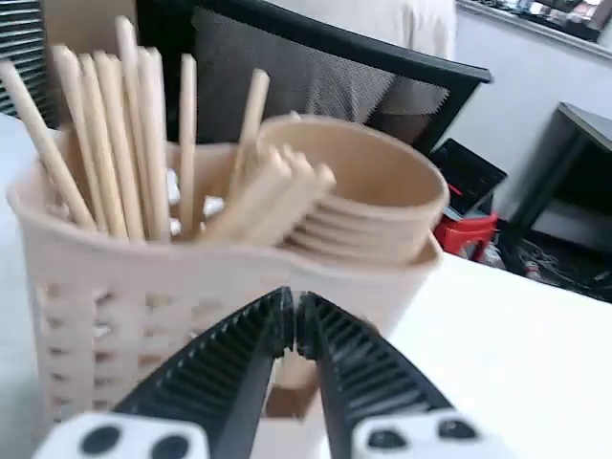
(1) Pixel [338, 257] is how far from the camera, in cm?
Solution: Roughly 16.4 cm.
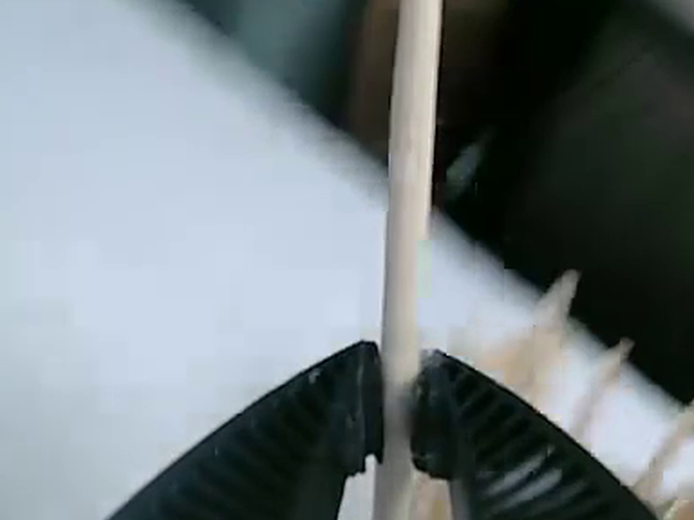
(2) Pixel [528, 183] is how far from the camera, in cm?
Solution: Roughly 78.5 cm.
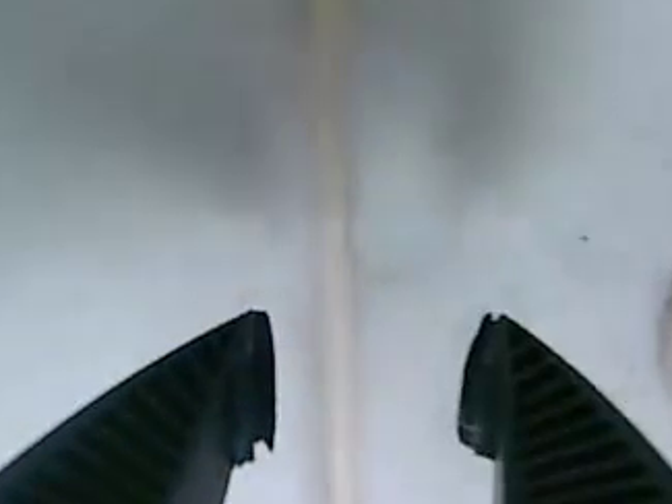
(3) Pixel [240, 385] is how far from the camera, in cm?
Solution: Roughly 11.8 cm.
